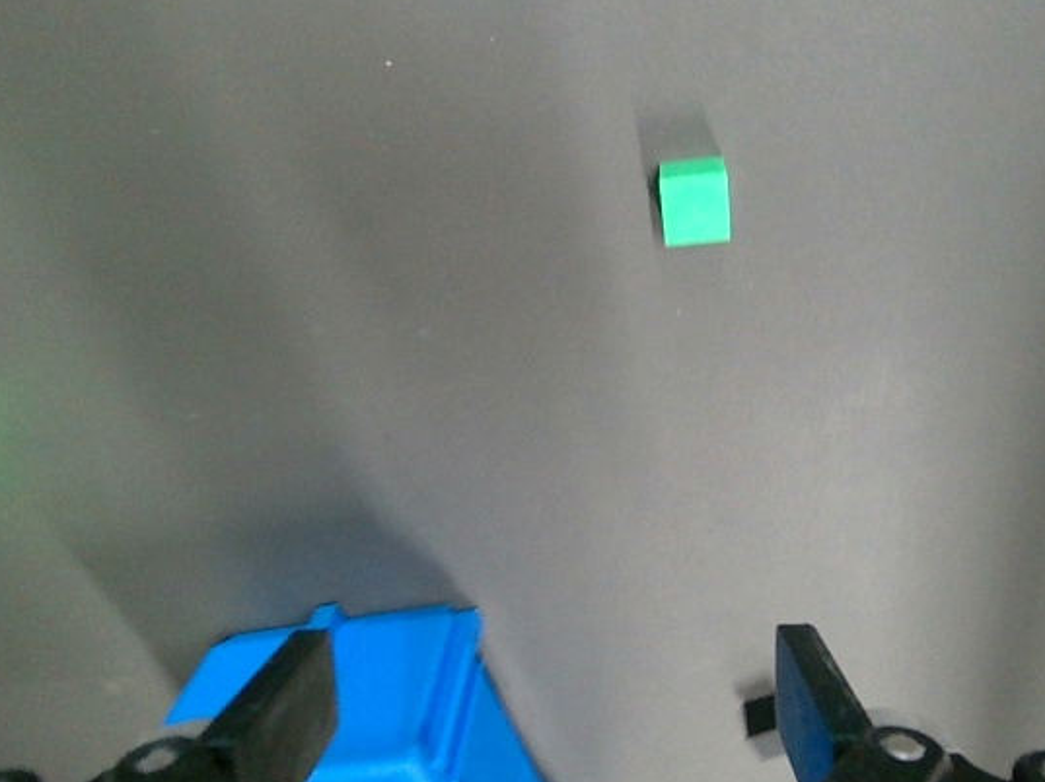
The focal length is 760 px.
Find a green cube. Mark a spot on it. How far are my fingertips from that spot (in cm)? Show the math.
Where the fingertips would meet: pixel (558, 676), depth ≈ 16.4 cm
Green cube: pixel (691, 187), depth ≈ 38.8 cm
Forward = object depth − fingertip depth = 38.8 − 16.4 = 22.4 cm
Right of the fingertips ≈ 5.5 cm
Down from the fingertips ≈ -16.7 cm
Total distance = √(forward² + right² + down²) = √(22.4² + 5.5² + (-16.7)²) = 28.5 cm
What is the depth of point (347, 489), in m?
0.554
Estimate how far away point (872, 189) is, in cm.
41.2
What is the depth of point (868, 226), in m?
0.423
